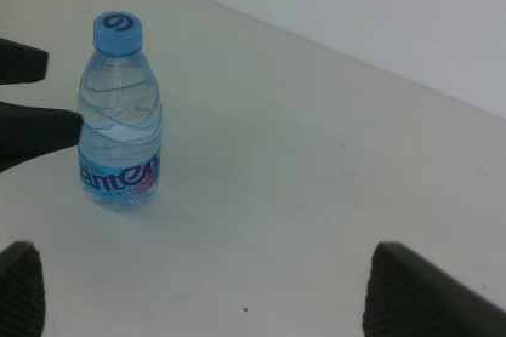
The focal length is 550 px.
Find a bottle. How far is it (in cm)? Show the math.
Pixel: (120, 114)
Edges: (77, 110), (161, 110)
Size in pixels = 161 - 77 = 84 px
True size: about 6.1 cm
Depth = focal length * true size / size in pixels = 550 * 6.1 / 84 = 39.9 cm
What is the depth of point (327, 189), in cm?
48.5
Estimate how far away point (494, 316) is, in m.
0.085
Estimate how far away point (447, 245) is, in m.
0.448
